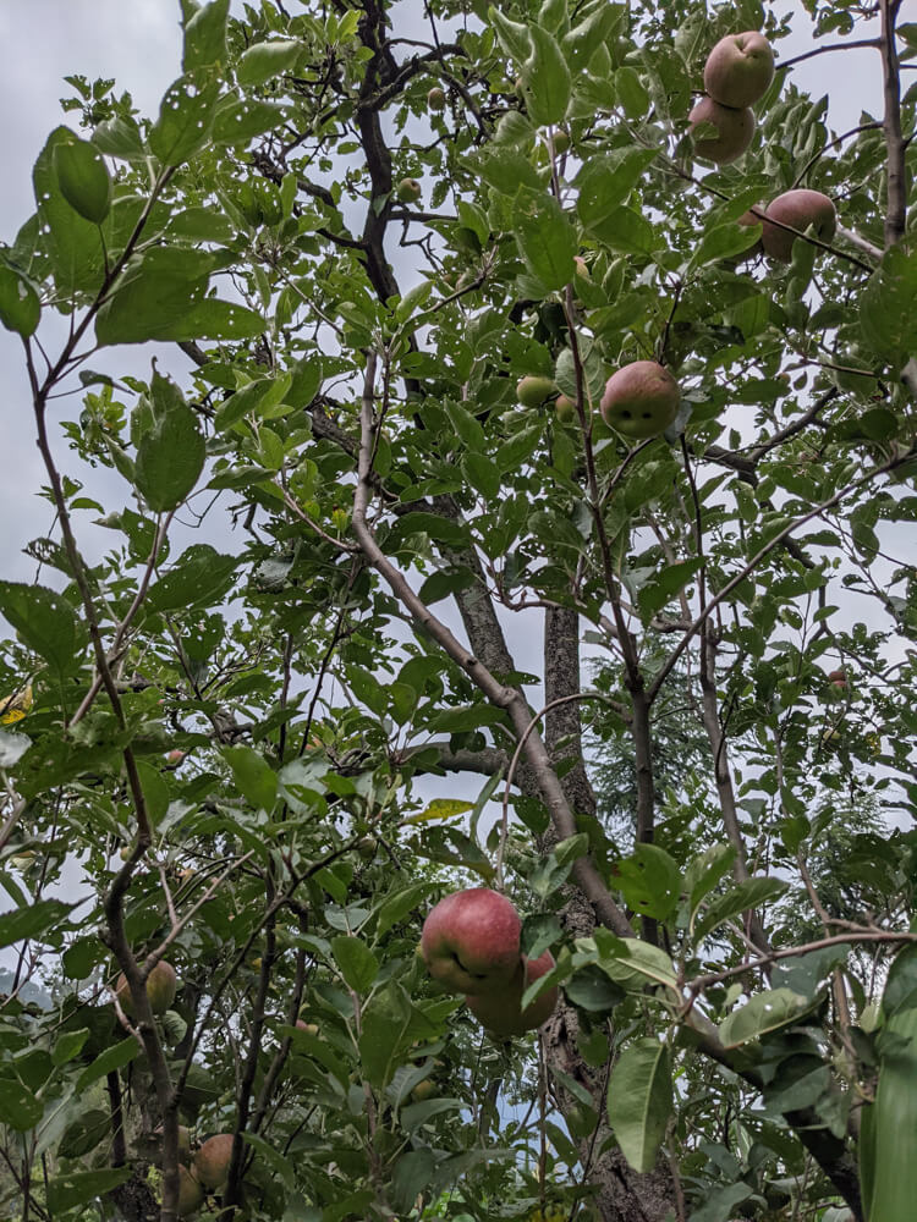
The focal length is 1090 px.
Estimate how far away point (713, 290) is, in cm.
80.5
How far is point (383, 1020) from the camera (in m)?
0.700
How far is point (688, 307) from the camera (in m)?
0.822
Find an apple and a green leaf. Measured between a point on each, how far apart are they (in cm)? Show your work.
Apple: pixel (472, 941), depth ~ 70.2 cm
Green leaf: pixel (65, 227), depth ~ 54.9 cm
Offset across the image ~ 45.7 cm
Depth offset = 70.2 - 54.9 = 15.3 cm
Total distance = sqrt(offset across the image**2 + depth offset**2) = sqrt(45.7**2 + 15.3**2) = 48.2 cm
